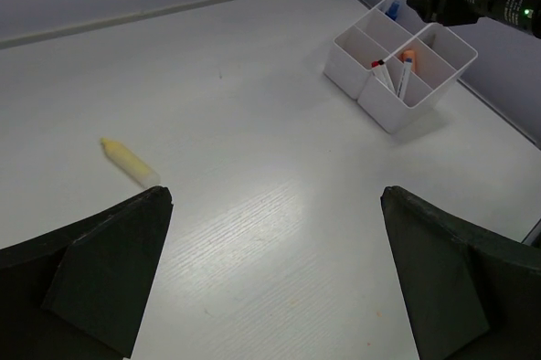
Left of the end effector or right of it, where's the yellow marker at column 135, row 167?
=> Left.
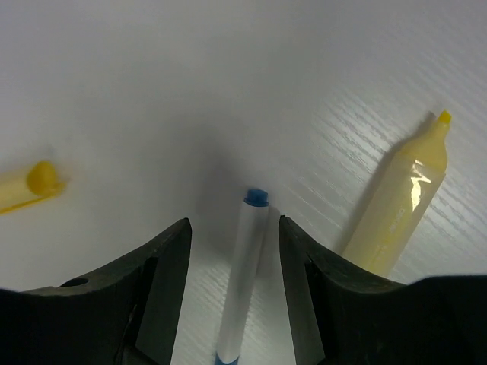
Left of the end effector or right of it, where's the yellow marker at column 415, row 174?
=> Right.
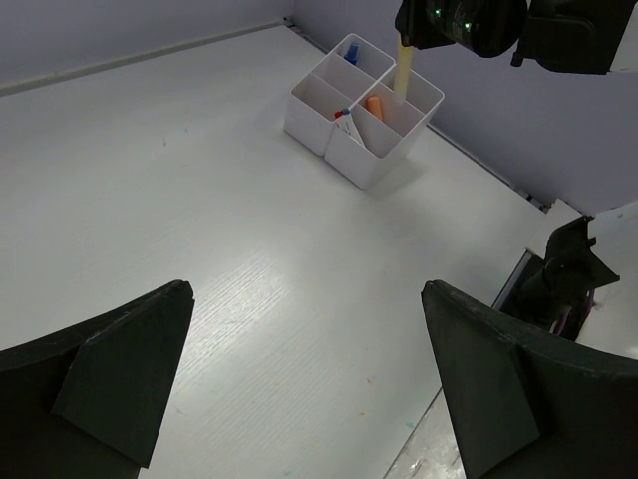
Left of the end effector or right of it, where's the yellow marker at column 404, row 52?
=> Right.
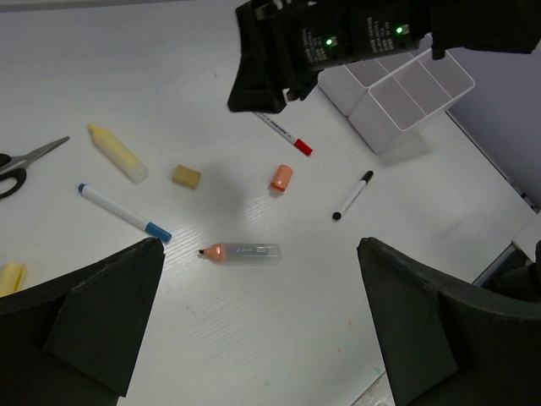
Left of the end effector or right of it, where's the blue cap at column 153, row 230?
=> Left.
